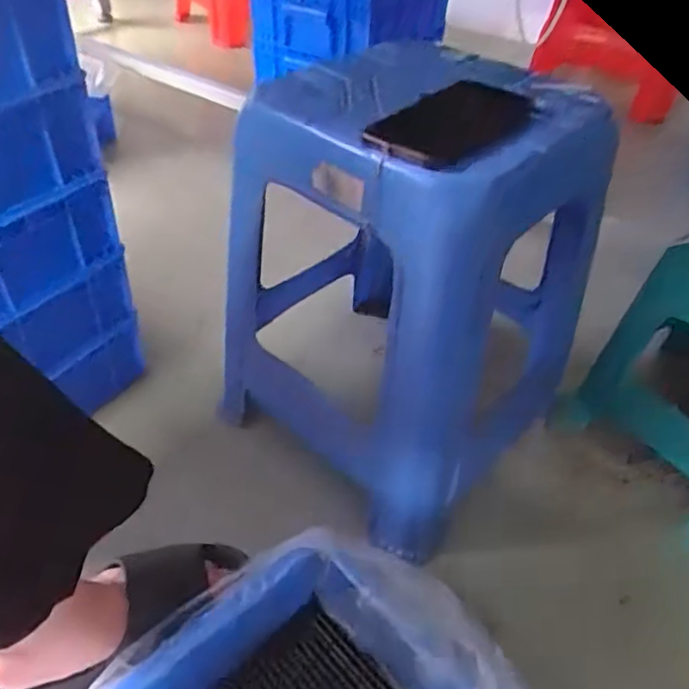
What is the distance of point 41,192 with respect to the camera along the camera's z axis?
619 millimetres

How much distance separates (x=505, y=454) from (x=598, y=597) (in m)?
0.178

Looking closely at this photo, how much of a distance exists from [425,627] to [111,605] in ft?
0.896

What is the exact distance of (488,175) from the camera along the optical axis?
1.479 ft

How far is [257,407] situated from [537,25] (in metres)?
1.491

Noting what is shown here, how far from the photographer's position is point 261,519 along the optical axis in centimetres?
76.4

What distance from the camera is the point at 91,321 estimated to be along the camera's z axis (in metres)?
0.735

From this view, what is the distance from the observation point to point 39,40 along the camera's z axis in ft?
1.837

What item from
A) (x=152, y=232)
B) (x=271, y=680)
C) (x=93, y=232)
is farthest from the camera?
(x=152, y=232)

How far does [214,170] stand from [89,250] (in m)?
0.732

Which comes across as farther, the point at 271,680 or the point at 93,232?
the point at 93,232

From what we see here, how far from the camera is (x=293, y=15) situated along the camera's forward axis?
3.862 feet

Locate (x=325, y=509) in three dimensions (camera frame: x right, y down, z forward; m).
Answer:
(-0.023, 0.201, 0.736)

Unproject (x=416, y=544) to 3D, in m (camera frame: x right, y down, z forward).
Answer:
(0.081, 0.227, 0.686)

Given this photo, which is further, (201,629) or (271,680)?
(271,680)

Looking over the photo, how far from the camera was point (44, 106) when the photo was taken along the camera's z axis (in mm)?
581

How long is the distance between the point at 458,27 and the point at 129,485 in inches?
63.16

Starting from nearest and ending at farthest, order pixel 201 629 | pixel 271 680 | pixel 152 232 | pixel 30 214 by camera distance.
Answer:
pixel 201 629, pixel 271 680, pixel 30 214, pixel 152 232

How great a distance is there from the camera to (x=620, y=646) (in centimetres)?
62.7

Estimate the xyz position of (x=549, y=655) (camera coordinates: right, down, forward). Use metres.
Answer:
(0.214, 0.325, 0.632)

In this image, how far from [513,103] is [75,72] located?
0.423 metres

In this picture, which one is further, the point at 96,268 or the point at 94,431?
the point at 96,268

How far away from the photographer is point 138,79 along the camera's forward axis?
4.358ft
